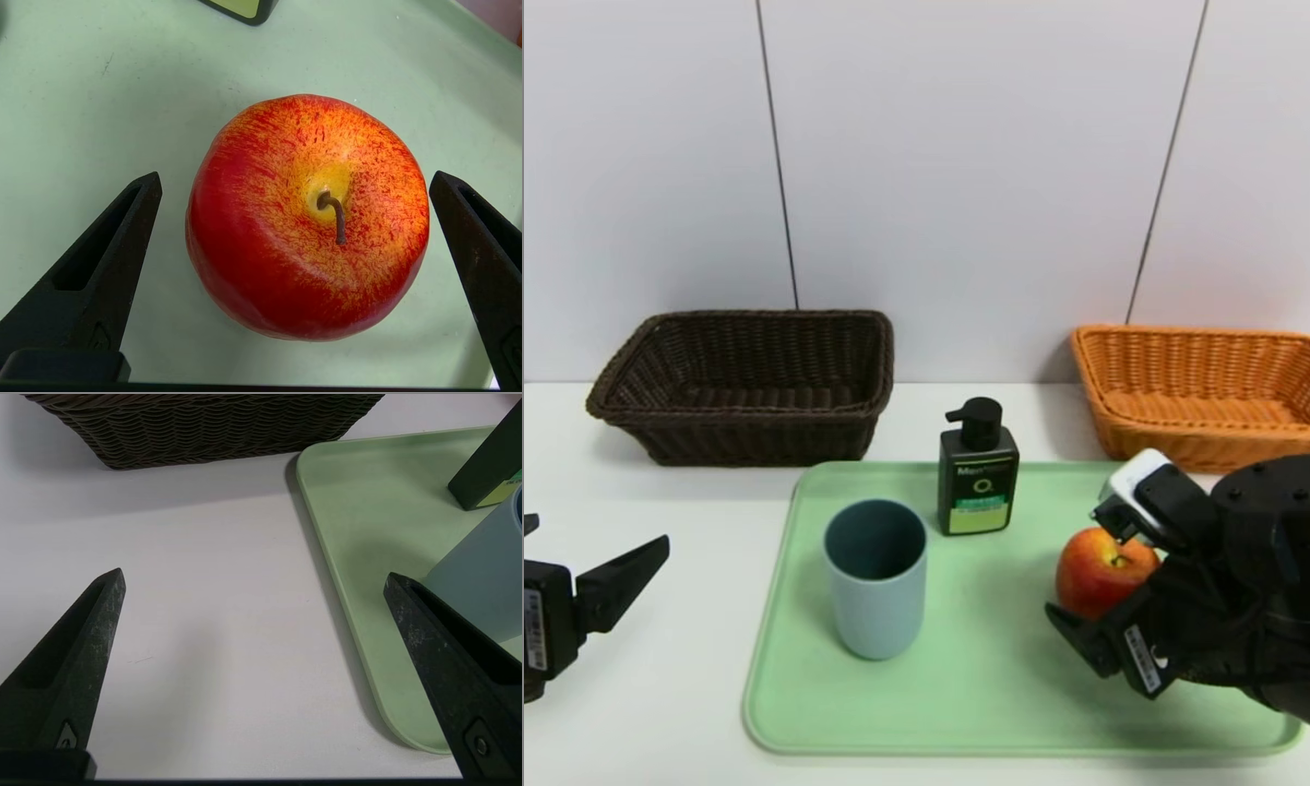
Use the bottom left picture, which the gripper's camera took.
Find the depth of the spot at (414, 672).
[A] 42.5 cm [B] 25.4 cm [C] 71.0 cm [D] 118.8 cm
[B]
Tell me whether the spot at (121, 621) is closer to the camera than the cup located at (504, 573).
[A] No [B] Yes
[A]
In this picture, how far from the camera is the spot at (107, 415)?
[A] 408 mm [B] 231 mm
[B]
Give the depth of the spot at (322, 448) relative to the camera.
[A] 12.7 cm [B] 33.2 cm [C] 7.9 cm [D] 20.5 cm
[B]
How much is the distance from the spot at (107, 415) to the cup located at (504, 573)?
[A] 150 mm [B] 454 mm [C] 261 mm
[C]
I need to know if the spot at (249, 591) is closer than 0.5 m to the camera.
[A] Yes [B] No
[A]
